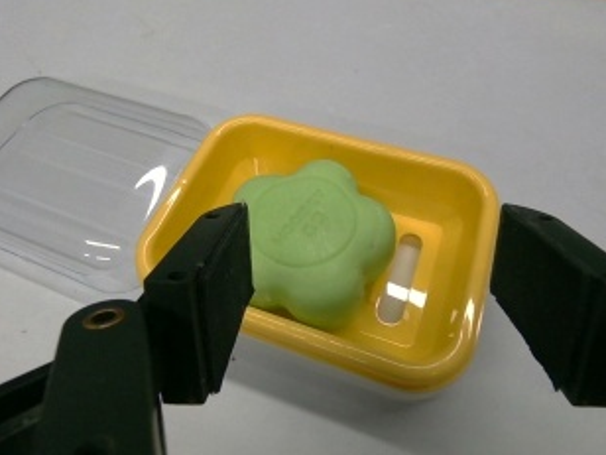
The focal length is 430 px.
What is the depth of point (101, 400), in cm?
5.1
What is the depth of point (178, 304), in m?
0.068
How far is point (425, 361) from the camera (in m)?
0.138
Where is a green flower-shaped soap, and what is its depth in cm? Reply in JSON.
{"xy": [317, 239], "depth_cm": 15.0}
